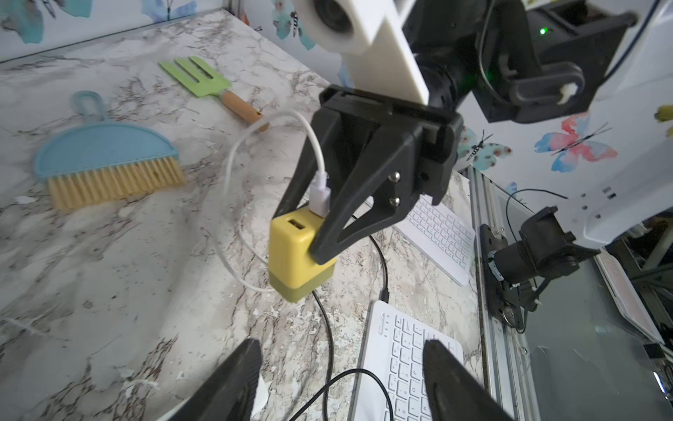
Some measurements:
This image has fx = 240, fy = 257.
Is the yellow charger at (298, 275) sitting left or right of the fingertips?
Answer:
Left, judging by the image.
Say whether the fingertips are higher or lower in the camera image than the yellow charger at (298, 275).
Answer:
In the camera image, the fingertips appear lower than the yellow charger at (298, 275).
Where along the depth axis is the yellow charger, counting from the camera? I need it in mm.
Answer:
Depth: 124mm.
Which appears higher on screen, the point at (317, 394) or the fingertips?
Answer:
The fingertips are higher in the shot.
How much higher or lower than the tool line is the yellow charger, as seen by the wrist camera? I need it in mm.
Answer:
5mm up.
